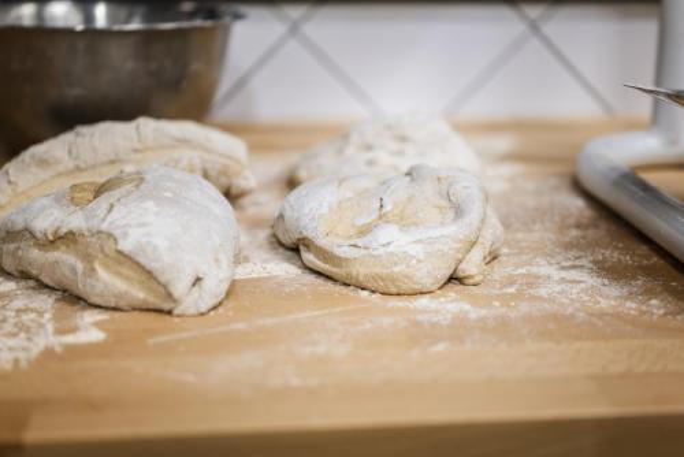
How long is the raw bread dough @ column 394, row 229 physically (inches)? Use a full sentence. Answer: The length of the raw bread dough @ column 394, row 229 is about 7.1 inches.
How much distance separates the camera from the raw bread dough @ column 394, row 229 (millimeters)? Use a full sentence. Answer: In camera coordinates, the raw bread dough @ column 394, row 229 has a depth of 905 millimeters.
